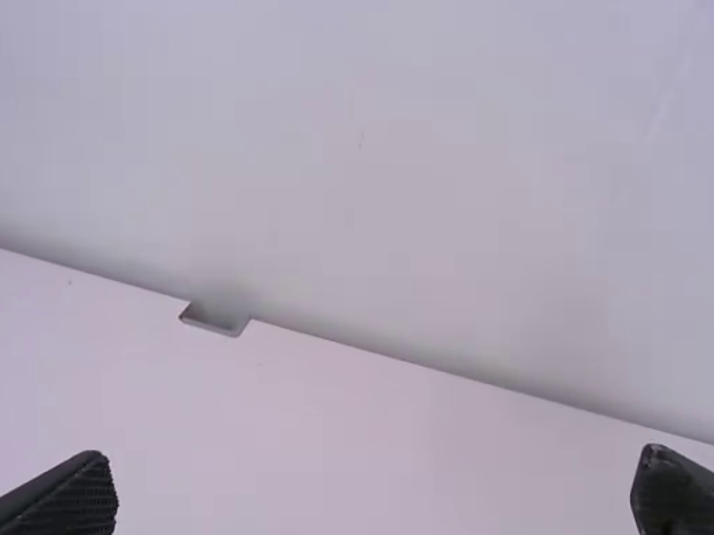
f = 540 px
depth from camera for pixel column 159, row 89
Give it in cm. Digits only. 46.8
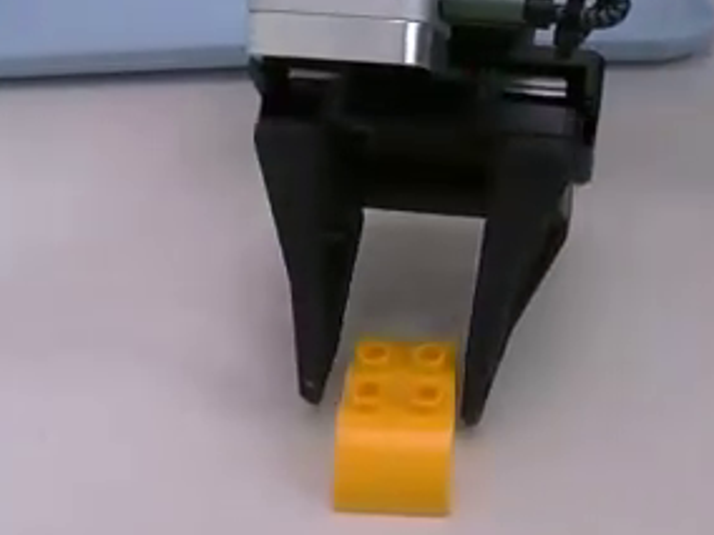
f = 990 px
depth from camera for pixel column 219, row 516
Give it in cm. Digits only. 26.5
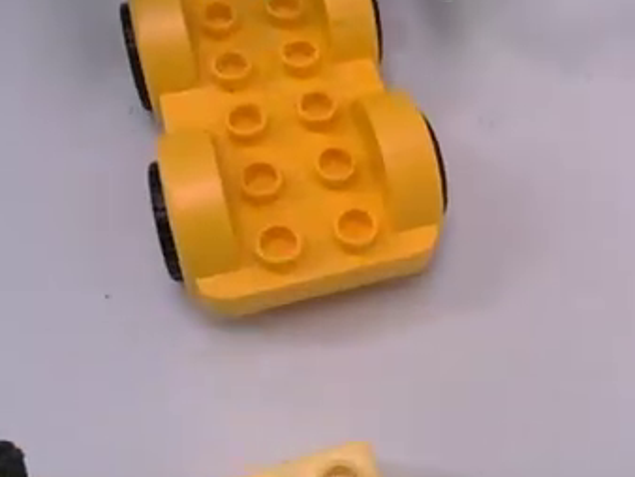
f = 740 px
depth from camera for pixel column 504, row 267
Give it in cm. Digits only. 17.1
